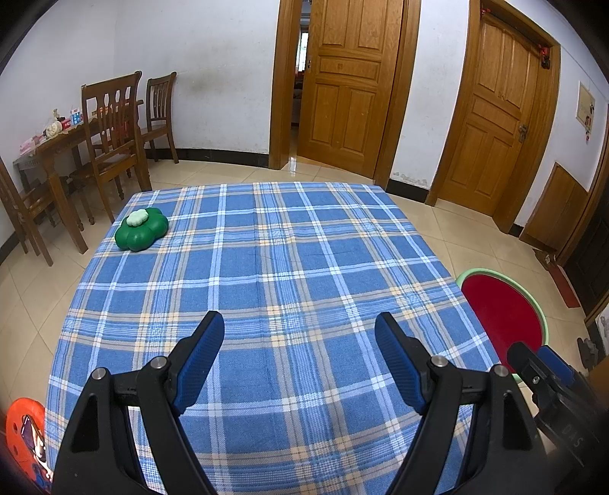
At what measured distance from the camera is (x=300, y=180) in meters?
1.748

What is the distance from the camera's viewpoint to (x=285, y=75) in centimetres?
135.5

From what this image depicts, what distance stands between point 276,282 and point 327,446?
190 millimetres

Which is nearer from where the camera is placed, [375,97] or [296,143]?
[375,97]

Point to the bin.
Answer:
(502, 316)

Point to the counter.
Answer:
(267, 267)

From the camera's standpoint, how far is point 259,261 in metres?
0.300

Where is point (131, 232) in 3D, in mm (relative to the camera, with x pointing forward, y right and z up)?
(282, -255, 29)

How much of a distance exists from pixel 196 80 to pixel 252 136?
0.754 metres

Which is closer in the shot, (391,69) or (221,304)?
(221,304)

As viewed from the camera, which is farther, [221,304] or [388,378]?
[221,304]

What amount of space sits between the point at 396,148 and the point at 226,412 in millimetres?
1787

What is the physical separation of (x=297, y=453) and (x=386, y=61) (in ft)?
6.681

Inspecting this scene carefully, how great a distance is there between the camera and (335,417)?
165mm

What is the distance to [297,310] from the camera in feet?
0.819

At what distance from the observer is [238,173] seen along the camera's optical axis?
178.7 cm

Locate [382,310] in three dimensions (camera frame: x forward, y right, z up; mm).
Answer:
(255, 93, -68)

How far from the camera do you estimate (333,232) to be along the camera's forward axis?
1.174ft

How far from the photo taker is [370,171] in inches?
73.49
